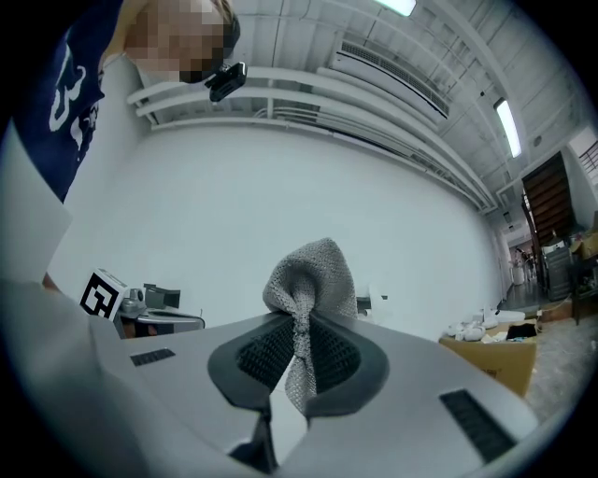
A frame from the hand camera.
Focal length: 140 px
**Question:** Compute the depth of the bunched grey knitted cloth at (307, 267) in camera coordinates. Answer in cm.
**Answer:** 10.6

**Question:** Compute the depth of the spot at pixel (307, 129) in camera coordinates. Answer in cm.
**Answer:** 112.9

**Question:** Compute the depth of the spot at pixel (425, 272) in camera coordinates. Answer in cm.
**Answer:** 98.8

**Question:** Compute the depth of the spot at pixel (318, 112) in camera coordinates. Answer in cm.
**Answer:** 105.5

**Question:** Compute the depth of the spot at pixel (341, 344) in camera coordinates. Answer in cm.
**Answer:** 6.5

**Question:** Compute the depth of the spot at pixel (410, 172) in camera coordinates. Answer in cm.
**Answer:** 145.9

